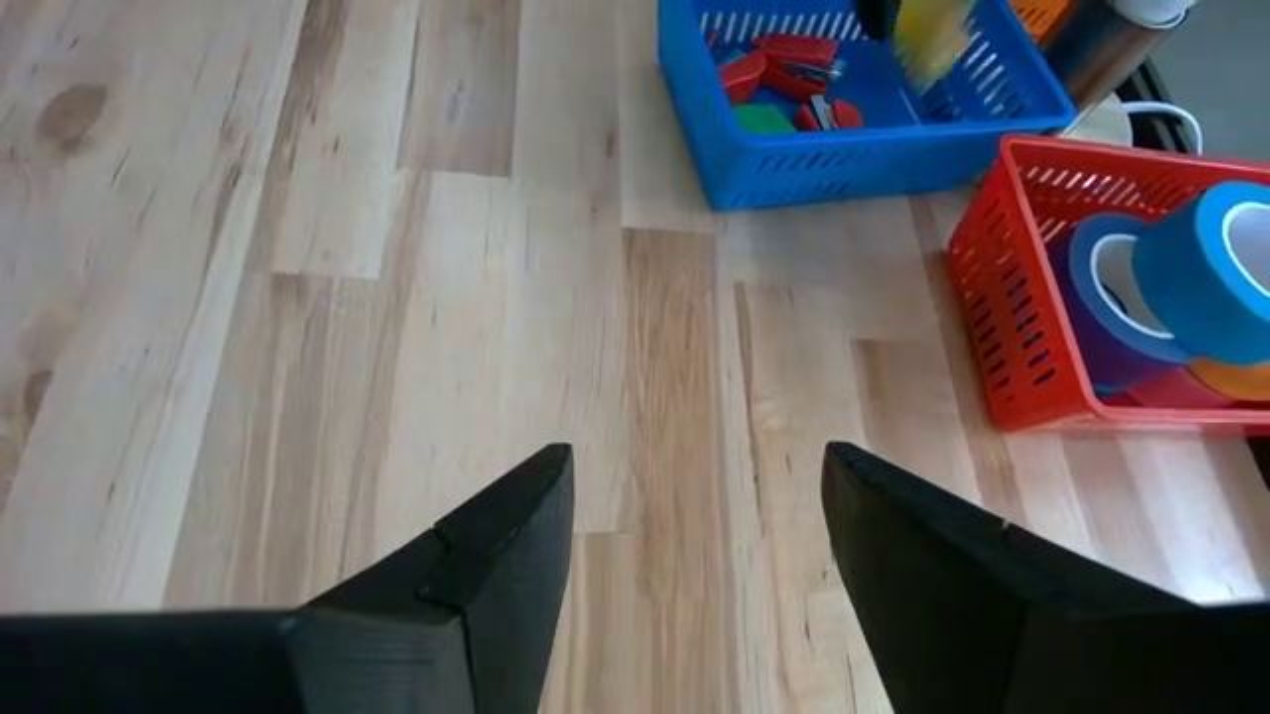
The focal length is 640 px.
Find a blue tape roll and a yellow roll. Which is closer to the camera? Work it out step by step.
Blue tape roll: pixel (1201, 264), depth ≈ 20.9 cm
Yellow roll: pixel (1241, 383), depth ≈ 24.0 cm
Comparison: 20.9 < 24.0
Closer: blue tape roll
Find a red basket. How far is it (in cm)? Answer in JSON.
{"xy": [1060, 179], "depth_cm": 25.9}
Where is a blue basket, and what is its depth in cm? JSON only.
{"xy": [923, 145], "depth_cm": 24.9}
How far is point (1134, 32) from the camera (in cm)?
25.2
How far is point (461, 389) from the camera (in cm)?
21.7
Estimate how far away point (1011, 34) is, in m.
0.272
